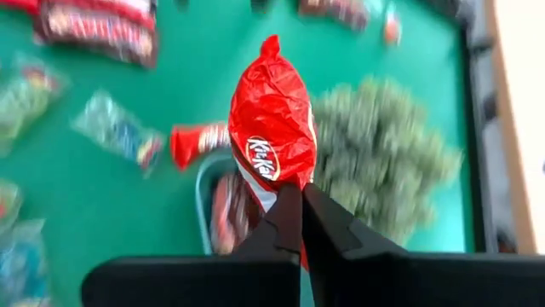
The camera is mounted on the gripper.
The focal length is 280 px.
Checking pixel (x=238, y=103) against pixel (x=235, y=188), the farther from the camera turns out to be pixel (x=235, y=188).
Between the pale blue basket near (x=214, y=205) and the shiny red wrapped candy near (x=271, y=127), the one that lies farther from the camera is the pale blue basket.
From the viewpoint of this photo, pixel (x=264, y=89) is 10.3cm away.
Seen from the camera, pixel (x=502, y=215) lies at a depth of 46.9cm.
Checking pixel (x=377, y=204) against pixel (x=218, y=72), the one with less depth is pixel (x=377, y=204).
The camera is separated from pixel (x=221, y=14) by 32.5cm.
